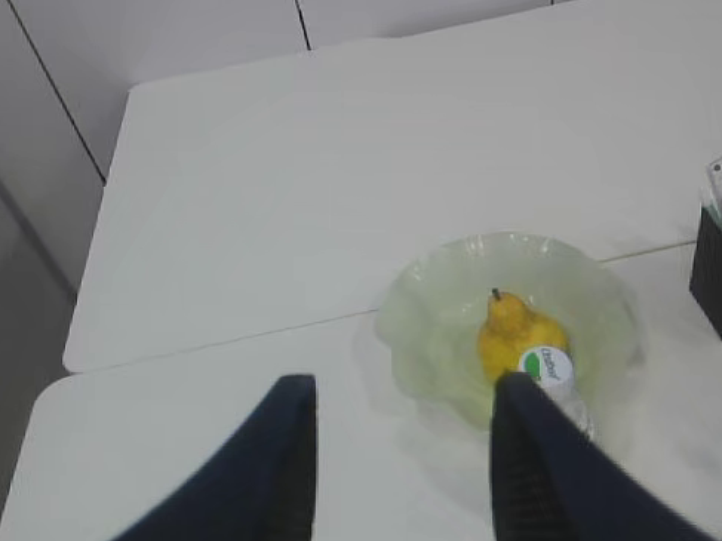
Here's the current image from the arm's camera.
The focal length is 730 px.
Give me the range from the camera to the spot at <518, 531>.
I'd estimate 10.1 cm.
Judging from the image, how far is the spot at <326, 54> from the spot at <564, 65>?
It comes to 37.4 cm.
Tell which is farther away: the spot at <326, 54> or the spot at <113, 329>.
The spot at <326, 54>, by depth.
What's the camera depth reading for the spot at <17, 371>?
I'd say 132.6 cm.
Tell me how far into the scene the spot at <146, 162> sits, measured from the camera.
100.8 cm.
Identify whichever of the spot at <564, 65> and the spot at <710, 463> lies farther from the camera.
I'd go with the spot at <564, 65>.
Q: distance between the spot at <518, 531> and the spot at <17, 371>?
Roughly 138.1 cm in a straight line.
